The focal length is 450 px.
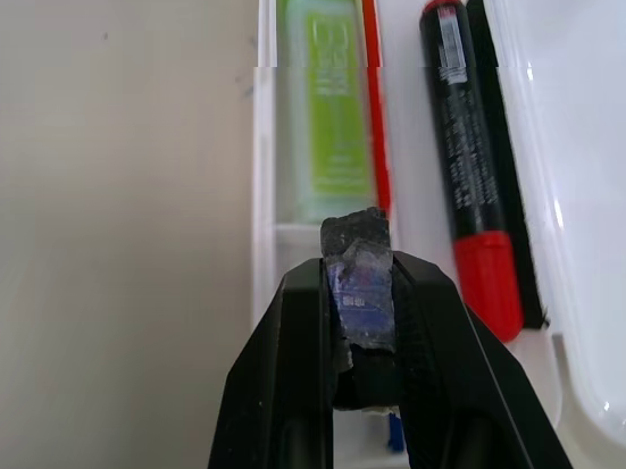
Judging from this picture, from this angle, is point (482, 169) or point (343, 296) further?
point (482, 169)

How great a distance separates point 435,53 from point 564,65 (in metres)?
0.044

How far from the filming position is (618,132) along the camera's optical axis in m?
0.138

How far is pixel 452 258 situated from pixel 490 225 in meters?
0.017

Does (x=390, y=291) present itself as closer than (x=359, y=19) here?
Yes

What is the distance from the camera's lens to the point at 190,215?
0.457 ft

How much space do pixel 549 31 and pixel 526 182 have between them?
55 millimetres

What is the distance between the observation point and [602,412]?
12.7 centimetres

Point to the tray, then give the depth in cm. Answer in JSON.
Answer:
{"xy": [423, 185], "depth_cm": 15.4}

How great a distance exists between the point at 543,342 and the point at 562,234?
0.118 ft

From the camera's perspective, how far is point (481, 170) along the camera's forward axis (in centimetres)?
14.4

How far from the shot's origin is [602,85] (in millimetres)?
143

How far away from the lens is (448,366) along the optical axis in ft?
0.209

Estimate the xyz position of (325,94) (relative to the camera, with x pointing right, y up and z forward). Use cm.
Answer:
(0.4, 4.4, 14.0)

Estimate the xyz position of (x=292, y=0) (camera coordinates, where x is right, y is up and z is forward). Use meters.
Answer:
(-0.007, 0.078, 0.148)

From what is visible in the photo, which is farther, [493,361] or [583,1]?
[583,1]

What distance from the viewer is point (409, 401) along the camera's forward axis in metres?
0.074

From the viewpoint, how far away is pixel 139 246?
13.2 centimetres
